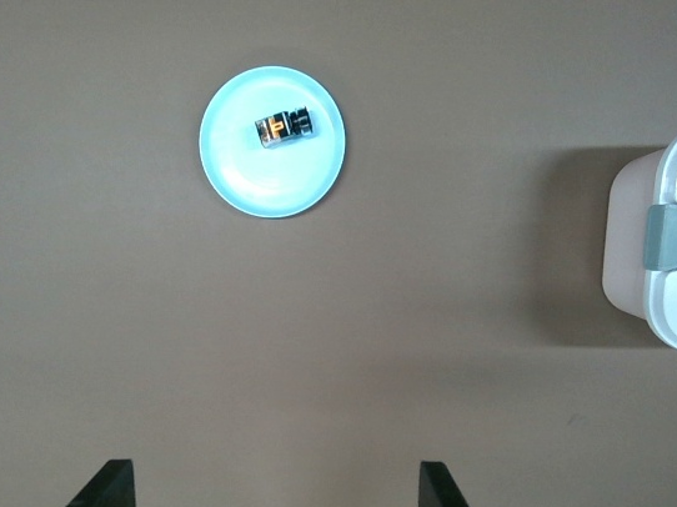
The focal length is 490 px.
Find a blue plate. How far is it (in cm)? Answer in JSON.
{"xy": [276, 181], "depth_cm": 63.1}
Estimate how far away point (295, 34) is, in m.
0.607
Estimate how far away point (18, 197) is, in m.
0.656
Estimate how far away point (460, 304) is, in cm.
64.5
